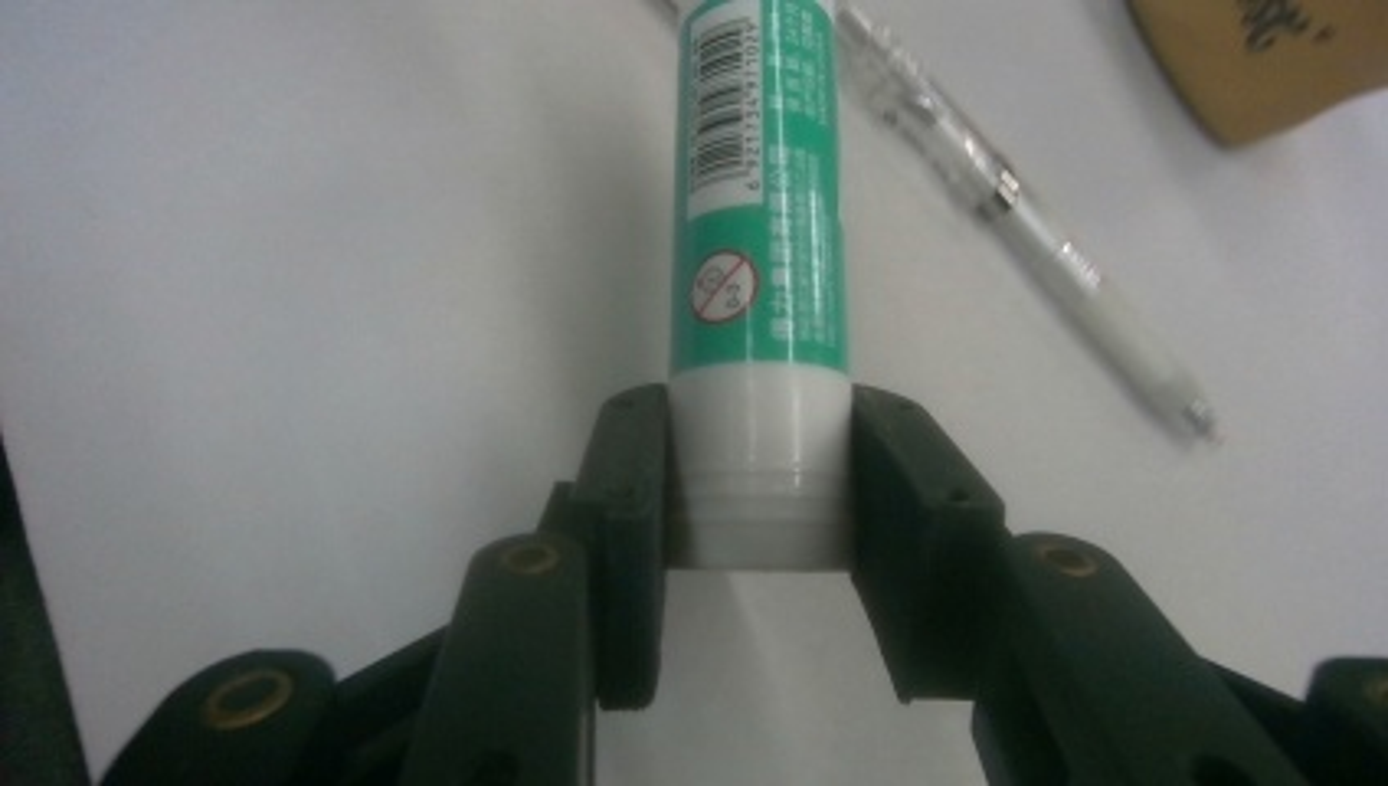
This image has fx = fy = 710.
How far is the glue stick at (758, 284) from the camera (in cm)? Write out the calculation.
Physical span ≈ 2.0 cm
Edges: (675, 284), (842, 284)
Span in the image = 842 - 675 = 167 px
Depth = focal length × physical span / span in the image = 710 × 2.0 / 167 = 8.5 cm
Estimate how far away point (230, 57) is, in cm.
12.4
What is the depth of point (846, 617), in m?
0.14
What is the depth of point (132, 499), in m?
0.10
